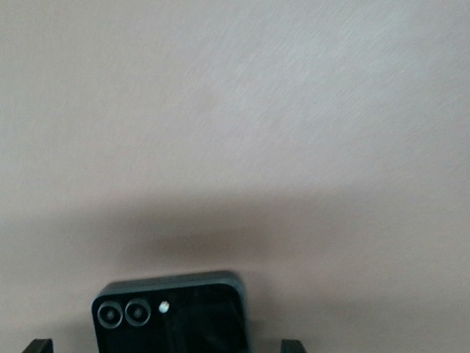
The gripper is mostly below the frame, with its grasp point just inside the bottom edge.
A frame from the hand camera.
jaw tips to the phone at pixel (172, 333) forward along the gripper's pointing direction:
5 mm
